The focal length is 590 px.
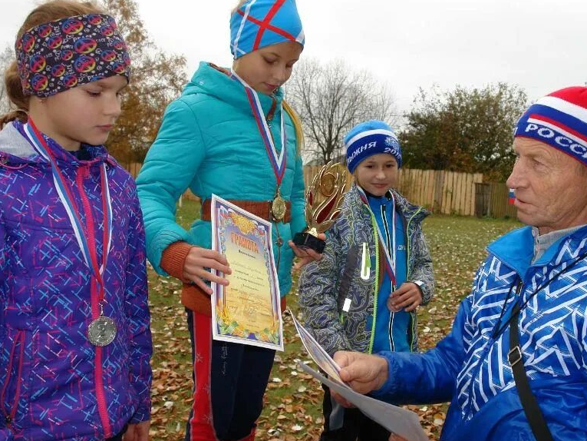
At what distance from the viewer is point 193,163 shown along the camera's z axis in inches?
107

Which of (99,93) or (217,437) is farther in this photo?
(217,437)

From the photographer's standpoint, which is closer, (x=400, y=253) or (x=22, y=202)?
(x=22, y=202)

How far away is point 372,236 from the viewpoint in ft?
11.1

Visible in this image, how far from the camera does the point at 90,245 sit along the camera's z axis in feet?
7.05

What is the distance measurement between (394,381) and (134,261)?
3.73 ft

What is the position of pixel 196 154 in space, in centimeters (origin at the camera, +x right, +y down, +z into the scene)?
(-43, -29, 270)

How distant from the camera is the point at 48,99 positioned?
2.17 meters

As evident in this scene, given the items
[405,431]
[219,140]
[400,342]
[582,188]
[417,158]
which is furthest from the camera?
[417,158]

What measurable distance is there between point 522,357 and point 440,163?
122ft

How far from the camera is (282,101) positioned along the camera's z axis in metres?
3.01

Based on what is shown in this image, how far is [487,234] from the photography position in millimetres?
22405

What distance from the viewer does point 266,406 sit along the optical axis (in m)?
6.10

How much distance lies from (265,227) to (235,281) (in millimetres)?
410

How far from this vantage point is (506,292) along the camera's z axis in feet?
6.38

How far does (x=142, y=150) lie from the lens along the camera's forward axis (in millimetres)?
35544

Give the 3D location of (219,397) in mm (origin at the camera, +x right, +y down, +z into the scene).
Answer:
(-322, 786, 2674)

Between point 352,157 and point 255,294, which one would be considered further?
point 352,157

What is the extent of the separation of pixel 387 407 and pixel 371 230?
2036mm

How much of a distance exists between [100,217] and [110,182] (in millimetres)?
173

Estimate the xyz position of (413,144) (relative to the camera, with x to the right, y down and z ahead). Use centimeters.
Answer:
(792, -496, 3847)

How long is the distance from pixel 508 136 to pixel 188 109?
37106 millimetres

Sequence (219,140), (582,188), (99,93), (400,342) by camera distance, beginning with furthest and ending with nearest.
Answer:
1. (400,342)
2. (219,140)
3. (99,93)
4. (582,188)
